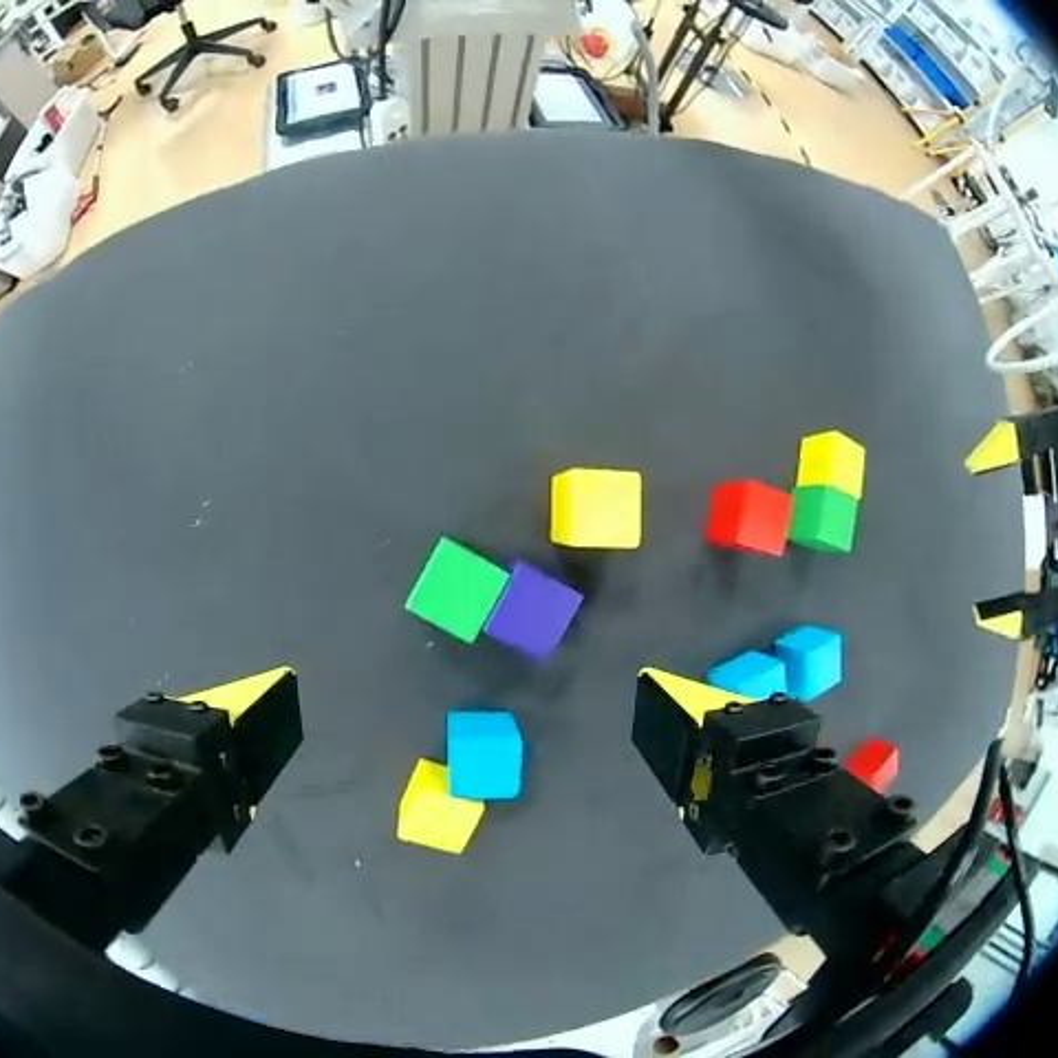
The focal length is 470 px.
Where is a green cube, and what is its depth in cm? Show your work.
Pixel: (457, 589)
Opposite edges: (436, 627), (477, 554)
Apparent size = √((477 − 436)² + (627 − 554)²) = 84 px
Physical size ≈ 3.2 cm
Distance = focal length × physical size / apparent size = 470 × 3.2 / 84 = 17.9 cm
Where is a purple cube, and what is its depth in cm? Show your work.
Pixel: (536, 607)
Opposite edges: (516, 646), (550, 577)
Apparent size = √((550 − 516)² + (646 − 577)²) = 77 px
Physical size ≈ 3.0 cm
Distance = focal length × physical size / apparent size = 470 × 3.0 / 77 = 18.3 cm
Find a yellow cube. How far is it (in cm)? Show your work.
Pixel: (594, 501)
Opposite edges: (595, 470), (595, 547)
Apparent size = 547 − 470 = 77 px
Physical size ≈ 3.0 cm
Distance = focal length × physical size / apparent size = 470 × 3.0 / 77 = 18.3 cm
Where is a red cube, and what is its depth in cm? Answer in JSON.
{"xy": [750, 516], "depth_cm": 18.5}
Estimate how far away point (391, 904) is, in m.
0.193
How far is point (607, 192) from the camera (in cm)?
21.5
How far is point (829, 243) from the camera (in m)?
0.232
